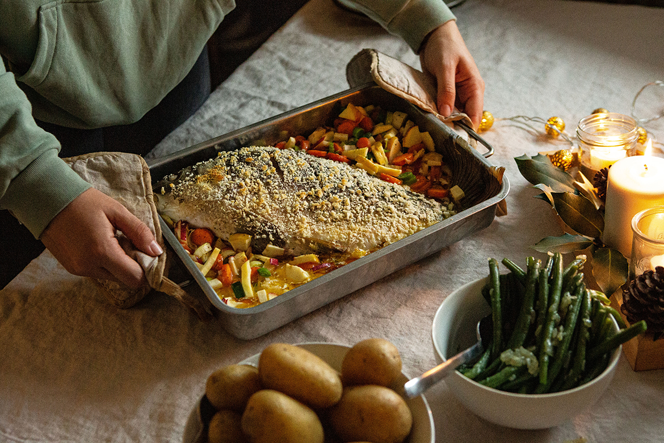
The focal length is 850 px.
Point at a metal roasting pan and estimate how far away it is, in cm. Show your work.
Pixel: (373, 262)
Edges: (176, 254), (495, 168)
Span in pixels = √((495 − 176)² + (254 − 168)²) = 330 px
True span ≈ 37.1 cm
Distance from the camera = focal length × true span ÷ span in pixels = 850 × 37.1 ÷ 330 = 95.6 cm
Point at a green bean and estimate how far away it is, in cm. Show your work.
Pixel: (551, 317)
Edges: (540, 384), (559, 252)
Span in pixels = √((559 − 540)² + (384 − 252)²) = 133 px
True span ≈ 11.8 cm
Distance from the camera = focal length × true span ÷ span in pixels = 850 × 11.8 ÷ 133 = 75.4 cm
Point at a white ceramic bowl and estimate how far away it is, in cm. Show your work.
Pixel: (496, 400)
Edges: (434, 320), (568, 418)
Span in pixels = √((568 − 434)² + (418 − 320)²) = 166 px
True span ≈ 14.6 cm
Distance from the camera = focal length × true span ÷ span in pixels = 850 × 14.6 ÷ 166 = 74.8 cm
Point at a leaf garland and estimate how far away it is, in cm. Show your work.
Pixel: (574, 220)
Edges: (524, 154), (619, 287)
Span in pixels = √((619 − 524)² + (287 − 154)²) = 163 px
True span ≈ 18.1 cm
Distance from the camera = focal length × true span ÷ span in pixels = 850 × 18.1 ÷ 163 = 94.4 cm
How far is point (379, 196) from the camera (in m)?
1.00
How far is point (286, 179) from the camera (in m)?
1.01
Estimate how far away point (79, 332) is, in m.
0.92
